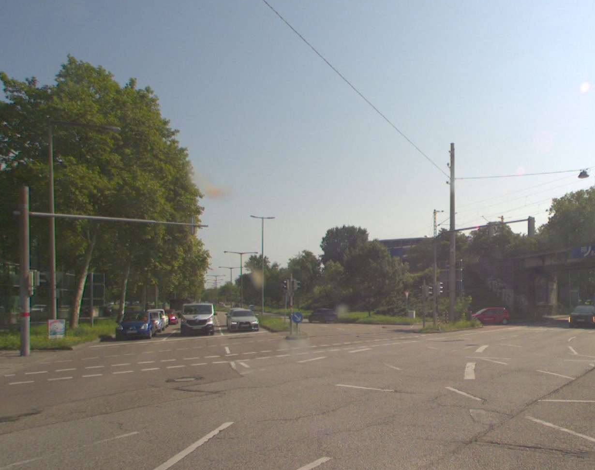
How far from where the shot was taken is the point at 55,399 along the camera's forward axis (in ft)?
33.8

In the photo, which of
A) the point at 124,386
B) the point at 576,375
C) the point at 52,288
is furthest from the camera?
the point at 52,288

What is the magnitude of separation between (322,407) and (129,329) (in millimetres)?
22297

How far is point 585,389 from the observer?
7.70 meters

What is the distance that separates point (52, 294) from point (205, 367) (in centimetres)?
1274

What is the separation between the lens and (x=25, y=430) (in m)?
7.54

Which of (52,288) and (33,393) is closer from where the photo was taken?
(33,393)

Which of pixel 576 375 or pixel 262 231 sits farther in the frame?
pixel 262 231

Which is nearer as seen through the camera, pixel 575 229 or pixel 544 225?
pixel 575 229

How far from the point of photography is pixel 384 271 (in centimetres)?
4808

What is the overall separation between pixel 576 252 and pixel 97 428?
3867cm

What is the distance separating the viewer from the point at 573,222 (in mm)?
62403

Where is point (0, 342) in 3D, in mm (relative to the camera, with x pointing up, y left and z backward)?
(-4699, 12033, -23307)

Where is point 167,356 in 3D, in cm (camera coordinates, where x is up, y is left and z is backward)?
(-452, 457, -1875)

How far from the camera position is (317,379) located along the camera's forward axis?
432 inches

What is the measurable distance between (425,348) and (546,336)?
9.08 metres

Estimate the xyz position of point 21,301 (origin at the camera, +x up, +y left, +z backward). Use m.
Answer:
(-2.62, 9.74, -20.31)

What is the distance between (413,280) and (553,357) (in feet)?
173

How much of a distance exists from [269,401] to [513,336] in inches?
715

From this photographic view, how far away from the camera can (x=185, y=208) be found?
31998 mm

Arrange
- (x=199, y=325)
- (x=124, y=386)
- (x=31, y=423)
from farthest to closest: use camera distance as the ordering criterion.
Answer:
1. (x=199, y=325)
2. (x=124, y=386)
3. (x=31, y=423)

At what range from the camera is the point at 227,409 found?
8041 millimetres

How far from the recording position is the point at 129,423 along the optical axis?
7516 mm
